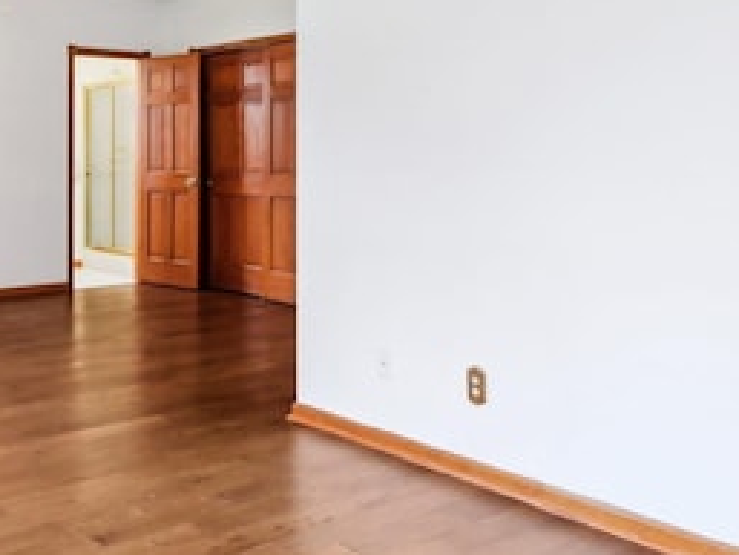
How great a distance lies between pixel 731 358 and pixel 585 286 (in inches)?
17.3

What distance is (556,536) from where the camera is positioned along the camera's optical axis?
2962 millimetres

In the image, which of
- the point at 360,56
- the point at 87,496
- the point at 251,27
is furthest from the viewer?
the point at 251,27

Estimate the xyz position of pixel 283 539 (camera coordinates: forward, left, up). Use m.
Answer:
(2.75, 0.28, -0.78)

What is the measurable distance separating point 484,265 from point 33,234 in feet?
15.3

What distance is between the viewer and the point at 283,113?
6702 millimetres

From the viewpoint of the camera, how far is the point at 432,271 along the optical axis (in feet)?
11.1

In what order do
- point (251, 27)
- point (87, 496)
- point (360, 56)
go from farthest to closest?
point (251, 27)
point (360, 56)
point (87, 496)

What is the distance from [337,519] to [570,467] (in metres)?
0.76

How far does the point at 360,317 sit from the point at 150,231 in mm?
4480

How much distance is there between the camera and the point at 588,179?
2.96 m

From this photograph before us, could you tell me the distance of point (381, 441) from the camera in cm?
359

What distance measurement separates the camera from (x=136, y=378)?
444 centimetres

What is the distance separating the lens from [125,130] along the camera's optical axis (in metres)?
9.03

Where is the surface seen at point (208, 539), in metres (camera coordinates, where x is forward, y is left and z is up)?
(2.70, 0.50, -0.78)

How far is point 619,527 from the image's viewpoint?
300 centimetres

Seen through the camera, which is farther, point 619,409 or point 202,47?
point 202,47

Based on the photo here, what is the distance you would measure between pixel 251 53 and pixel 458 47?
3.94 meters

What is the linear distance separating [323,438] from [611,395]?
118 cm

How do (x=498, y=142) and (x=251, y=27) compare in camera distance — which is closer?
(x=498, y=142)

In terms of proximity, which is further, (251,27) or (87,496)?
(251,27)

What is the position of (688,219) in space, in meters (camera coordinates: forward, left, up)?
(2.79, -0.87, 0.18)

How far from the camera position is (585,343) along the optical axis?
3.03 metres
